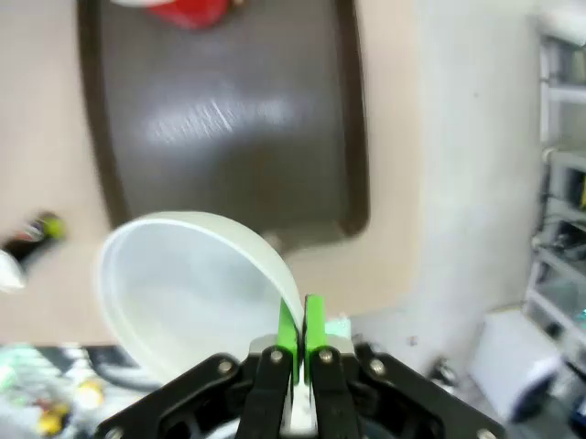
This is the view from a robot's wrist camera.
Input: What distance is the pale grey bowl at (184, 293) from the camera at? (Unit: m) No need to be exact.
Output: 0.17
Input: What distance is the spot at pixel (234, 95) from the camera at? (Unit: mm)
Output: 319
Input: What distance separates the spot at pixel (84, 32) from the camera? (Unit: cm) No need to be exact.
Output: 26
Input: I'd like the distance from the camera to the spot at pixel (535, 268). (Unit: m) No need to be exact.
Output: 1.63
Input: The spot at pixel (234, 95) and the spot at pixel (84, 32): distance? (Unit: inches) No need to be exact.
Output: 7
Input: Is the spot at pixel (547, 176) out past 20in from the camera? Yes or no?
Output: Yes.
